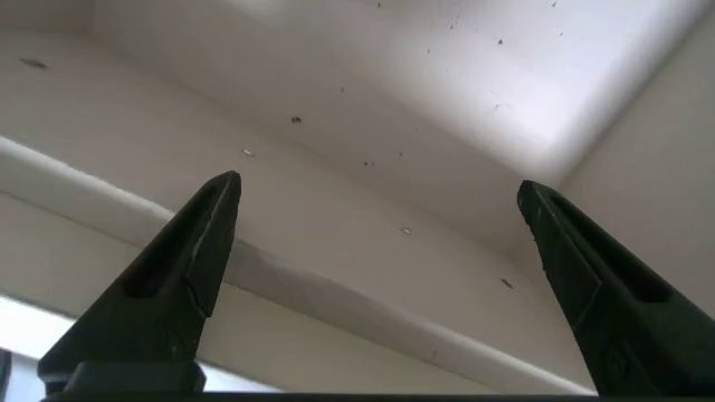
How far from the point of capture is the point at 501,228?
0.277 m

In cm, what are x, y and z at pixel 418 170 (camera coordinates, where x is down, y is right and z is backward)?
(-2.1, 4.4, -25.9)

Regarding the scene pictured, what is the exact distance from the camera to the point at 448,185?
26.5 centimetres

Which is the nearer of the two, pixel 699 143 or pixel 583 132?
pixel 699 143

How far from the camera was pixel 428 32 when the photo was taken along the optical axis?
0.739 ft

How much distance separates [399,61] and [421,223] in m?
0.106

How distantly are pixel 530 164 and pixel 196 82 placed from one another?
23.4cm

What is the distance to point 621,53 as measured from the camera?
0.240 m

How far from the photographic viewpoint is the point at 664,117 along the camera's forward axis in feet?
0.712

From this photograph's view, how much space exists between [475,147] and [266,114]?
14.4 centimetres

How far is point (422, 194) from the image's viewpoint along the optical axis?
26.5 centimetres

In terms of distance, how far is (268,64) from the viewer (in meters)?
0.227

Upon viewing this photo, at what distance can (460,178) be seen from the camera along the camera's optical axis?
0.864 ft

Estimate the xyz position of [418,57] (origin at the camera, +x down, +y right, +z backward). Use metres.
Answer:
(-0.090, 0.039, -0.231)

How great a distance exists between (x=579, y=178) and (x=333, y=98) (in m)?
0.178

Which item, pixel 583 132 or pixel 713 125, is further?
pixel 583 132

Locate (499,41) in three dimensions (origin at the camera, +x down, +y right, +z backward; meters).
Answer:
(-0.100, 0.091, -0.231)

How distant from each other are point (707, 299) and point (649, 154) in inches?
3.60

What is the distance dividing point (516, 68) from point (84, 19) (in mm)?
261

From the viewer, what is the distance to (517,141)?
257 mm
